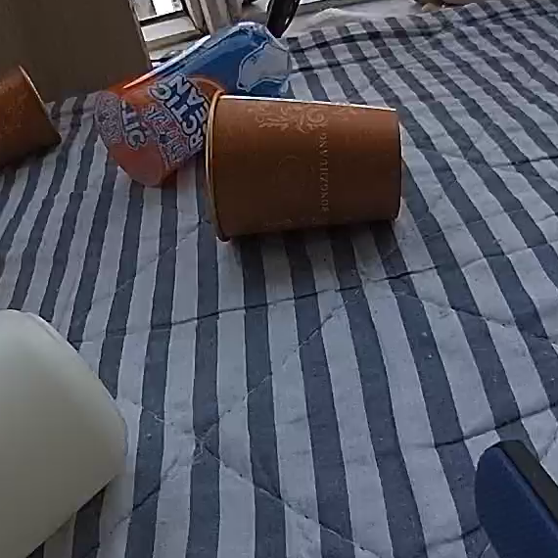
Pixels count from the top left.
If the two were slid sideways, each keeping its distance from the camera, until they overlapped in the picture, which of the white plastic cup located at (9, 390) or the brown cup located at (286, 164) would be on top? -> the white plastic cup
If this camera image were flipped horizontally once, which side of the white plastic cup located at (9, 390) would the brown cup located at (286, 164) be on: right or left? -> left
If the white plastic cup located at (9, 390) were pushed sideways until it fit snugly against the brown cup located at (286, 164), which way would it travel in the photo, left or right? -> right
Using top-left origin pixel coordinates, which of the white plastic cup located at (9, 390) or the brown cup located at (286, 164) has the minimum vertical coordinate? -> the brown cup
